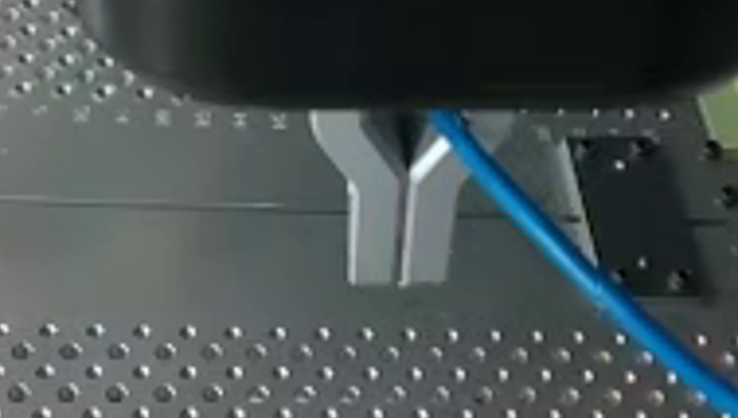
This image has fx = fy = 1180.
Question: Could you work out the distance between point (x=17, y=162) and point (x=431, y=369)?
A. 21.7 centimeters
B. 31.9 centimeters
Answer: A

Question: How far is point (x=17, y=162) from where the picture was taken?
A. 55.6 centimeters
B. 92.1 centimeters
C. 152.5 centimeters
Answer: A

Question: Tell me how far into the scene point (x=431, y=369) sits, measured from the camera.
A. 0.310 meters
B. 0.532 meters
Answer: B

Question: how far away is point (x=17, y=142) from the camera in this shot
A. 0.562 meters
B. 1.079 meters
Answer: A

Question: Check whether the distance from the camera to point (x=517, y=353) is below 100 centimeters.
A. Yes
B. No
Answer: A

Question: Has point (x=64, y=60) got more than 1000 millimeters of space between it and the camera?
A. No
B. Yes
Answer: A

